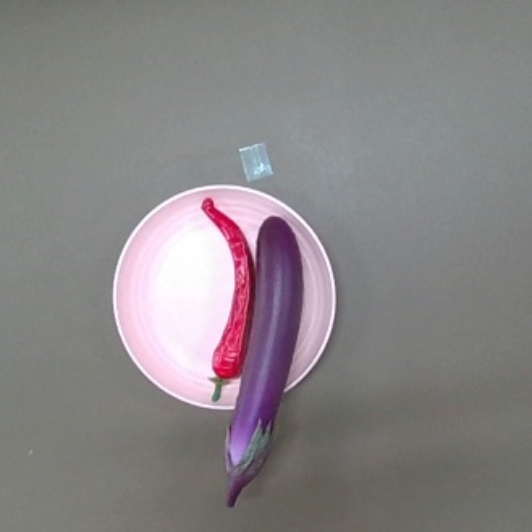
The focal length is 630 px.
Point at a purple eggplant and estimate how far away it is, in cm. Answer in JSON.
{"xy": [277, 272], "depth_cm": 51.5}
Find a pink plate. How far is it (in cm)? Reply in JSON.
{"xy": [173, 277], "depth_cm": 57.2}
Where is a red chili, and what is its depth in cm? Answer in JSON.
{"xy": [227, 361], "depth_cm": 55.4}
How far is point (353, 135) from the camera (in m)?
0.558
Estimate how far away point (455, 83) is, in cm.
54.8
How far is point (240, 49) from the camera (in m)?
0.556
